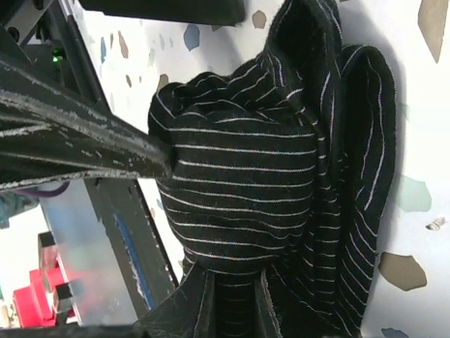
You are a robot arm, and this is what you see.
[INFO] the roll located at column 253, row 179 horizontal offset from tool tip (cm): 0.5 right
